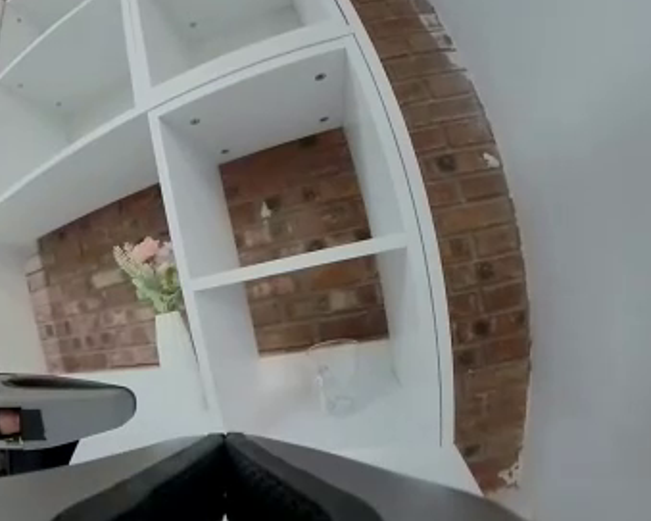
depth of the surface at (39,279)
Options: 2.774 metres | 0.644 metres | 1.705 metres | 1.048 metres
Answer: 0.644 metres
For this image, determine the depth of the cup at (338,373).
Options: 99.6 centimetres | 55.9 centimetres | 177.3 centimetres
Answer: 55.9 centimetres
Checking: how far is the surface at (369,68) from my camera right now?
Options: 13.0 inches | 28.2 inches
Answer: 13.0 inches
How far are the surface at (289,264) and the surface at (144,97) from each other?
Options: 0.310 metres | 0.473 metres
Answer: 0.310 metres
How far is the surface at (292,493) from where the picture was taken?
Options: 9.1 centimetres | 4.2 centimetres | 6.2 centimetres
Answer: 6.2 centimetres
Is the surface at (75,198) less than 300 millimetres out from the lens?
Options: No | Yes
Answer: No
